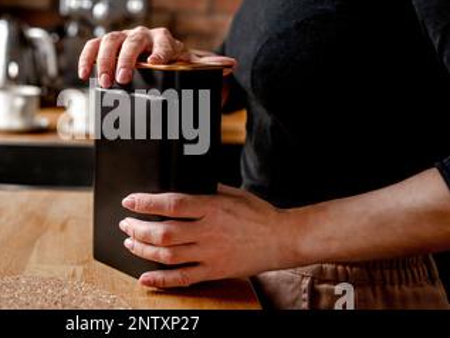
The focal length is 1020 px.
- Which of these two is further from the camera: the wooden lid on canister @ (185, 66), the electric kettle @ (22, 57)?
- the electric kettle
- Estimate the true distance between the white cup @ (14, 108) and the electric kettle @ (22, 57). Roughly is fine.
- 23 cm
- If you stretched a string from point (295, 250) straight to the wooden lid on canister @ (185, 66), how long would it be? Roughly is fine.
- 23 cm
